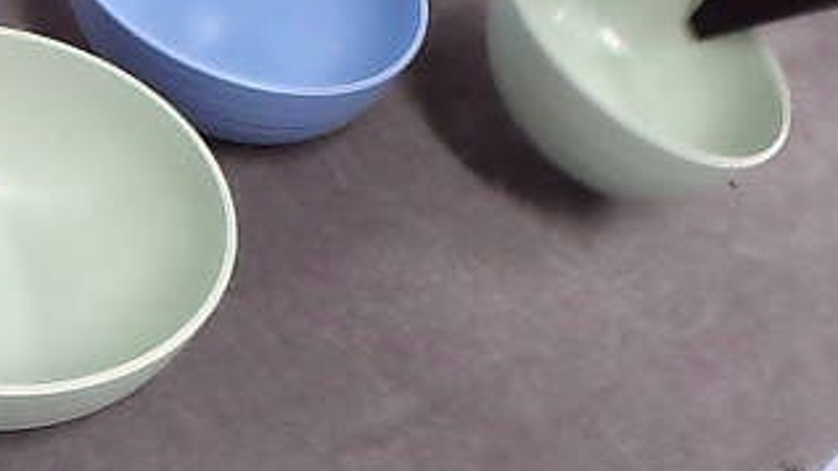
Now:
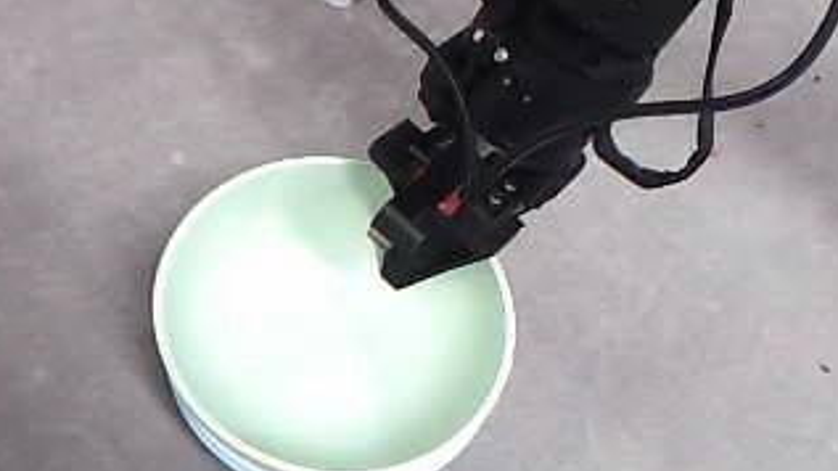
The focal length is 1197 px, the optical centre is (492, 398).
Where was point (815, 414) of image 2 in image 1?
[722, 217]
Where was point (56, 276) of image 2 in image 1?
out of view
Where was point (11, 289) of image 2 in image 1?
out of view
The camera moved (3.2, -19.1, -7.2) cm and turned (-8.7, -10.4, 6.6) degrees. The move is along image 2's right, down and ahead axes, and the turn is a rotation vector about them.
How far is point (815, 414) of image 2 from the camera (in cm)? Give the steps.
In image 1: (722, 217)
Lens distortion: small
Corrected for the turn = (722, 217) rotated by (8.7, 10.4, -6.6) degrees = (936, -31)
Shift in y = -31 − 414 = -445 px
Pixels from centre = -31 − 398 = -429 px
Depth = (focal length × move down − pixels from centre × move ahead) ÷ shift = (1197 × (-19.1) − (-429) × (-7.2)) ÷ (-445) = (-22862.7 − 3088.8) ÷ (-445) = -25951.5 ÷ (-445) = 58.3 cm
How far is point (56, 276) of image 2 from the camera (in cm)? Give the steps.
In image 1: out of view, so can't triangulate
Depth ≈ 54.9 cm
